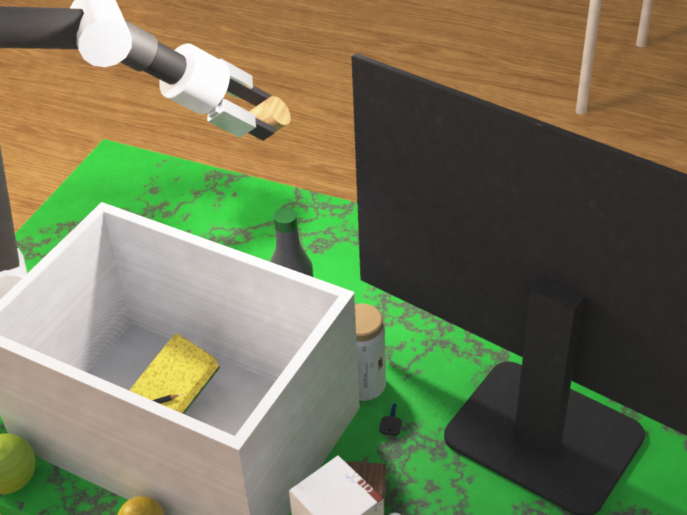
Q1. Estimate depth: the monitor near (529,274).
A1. Approximately 1.26 m

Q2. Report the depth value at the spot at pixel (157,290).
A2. Approximately 1.52 m

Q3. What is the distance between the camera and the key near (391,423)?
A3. Approximately 1.45 m

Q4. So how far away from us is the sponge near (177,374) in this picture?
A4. Approximately 1.44 m

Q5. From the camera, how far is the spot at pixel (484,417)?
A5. Approximately 1.45 m

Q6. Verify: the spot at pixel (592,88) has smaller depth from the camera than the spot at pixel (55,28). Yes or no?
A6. No

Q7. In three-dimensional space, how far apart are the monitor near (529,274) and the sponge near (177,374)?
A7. Approximately 0.48 m

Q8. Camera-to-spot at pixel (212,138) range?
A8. Approximately 2.92 m

